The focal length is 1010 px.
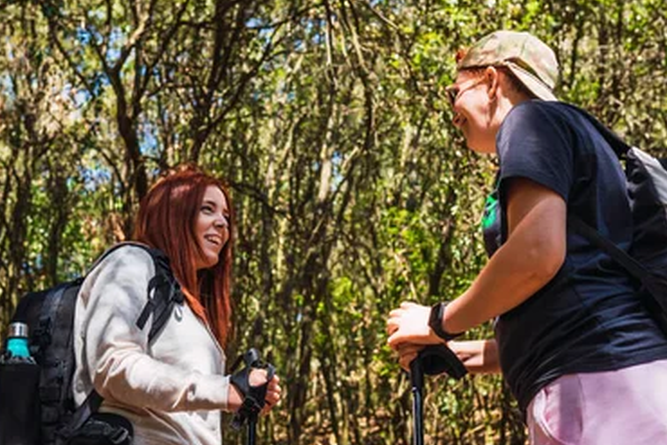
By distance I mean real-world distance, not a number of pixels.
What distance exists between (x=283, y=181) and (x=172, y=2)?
3136 millimetres

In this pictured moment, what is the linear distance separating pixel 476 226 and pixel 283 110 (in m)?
4.83

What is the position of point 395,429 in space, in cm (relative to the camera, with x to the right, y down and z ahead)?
(89, 297, 1429)

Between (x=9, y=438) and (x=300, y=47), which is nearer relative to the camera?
(x=9, y=438)

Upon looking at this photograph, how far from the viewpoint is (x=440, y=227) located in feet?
34.9

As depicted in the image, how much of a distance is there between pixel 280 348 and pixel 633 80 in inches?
186

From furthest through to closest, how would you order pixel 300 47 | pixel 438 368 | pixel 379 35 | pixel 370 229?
pixel 370 229
pixel 300 47
pixel 379 35
pixel 438 368

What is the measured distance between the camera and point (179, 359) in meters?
2.56

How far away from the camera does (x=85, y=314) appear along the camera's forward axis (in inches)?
98.6

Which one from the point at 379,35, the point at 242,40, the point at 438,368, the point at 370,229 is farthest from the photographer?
the point at 370,229

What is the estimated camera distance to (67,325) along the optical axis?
2534 mm

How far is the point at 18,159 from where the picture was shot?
46.7 ft

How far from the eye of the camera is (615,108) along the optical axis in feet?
30.1

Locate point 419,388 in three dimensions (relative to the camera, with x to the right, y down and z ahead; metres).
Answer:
(0.20, 0.40, 2.39)

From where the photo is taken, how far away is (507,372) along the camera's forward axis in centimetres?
210

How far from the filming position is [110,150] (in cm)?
1042

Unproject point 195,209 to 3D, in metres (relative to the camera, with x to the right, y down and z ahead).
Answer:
(-0.38, -0.03, 2.80)

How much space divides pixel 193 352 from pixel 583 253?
108 cm

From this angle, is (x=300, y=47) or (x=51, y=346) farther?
(x=300, y=47)

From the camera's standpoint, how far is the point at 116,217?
793 centimetres

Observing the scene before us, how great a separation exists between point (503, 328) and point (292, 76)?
9.66m

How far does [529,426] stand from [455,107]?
0.77 m

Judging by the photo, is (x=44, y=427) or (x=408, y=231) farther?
(x=408, y=231)
